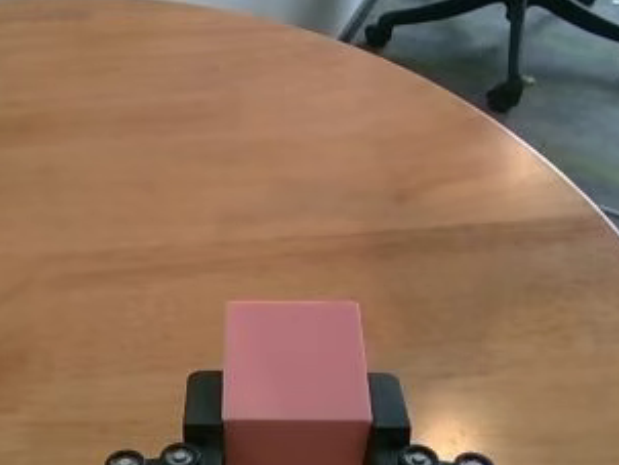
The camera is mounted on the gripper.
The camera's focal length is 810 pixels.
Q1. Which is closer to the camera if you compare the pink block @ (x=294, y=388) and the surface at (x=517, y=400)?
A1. The pink block @ (x=294, y=388)

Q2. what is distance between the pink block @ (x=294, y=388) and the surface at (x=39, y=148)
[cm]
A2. Approximately 25.9 centimeters

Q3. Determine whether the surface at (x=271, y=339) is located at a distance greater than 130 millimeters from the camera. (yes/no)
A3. Yes

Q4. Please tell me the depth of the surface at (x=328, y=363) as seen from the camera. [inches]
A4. Approximately 6.4 inches

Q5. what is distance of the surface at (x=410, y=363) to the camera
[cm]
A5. Approximately 29.0 centimeters

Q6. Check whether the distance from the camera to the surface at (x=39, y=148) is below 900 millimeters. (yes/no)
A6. Yes

